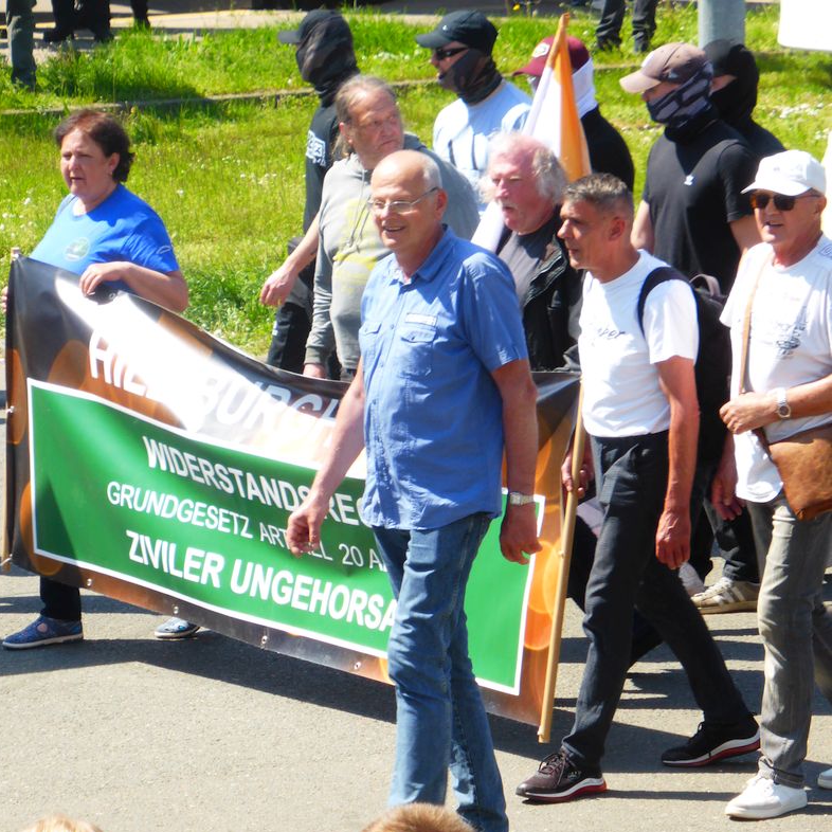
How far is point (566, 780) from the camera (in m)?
19.57
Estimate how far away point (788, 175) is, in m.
19.33
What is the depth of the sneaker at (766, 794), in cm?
1930.3
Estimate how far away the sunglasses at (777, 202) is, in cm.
1900.0
